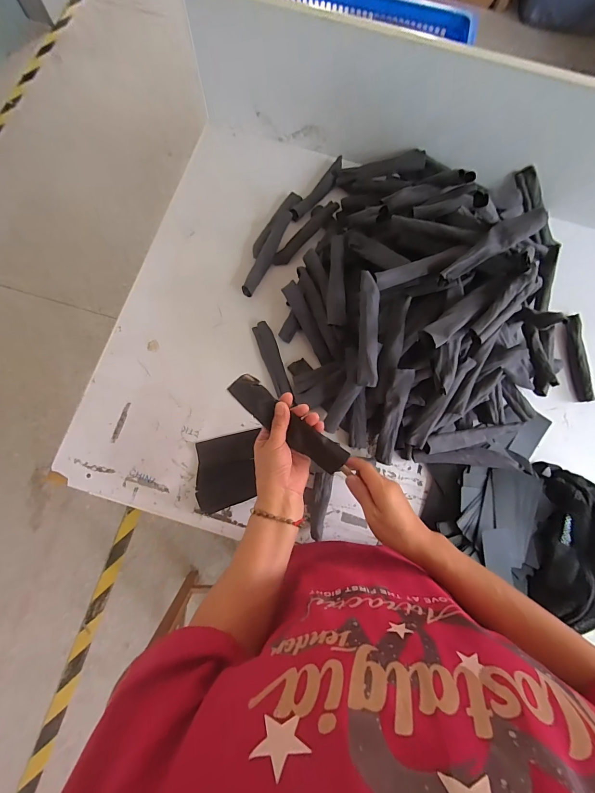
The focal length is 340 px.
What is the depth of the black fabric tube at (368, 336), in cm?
56.8
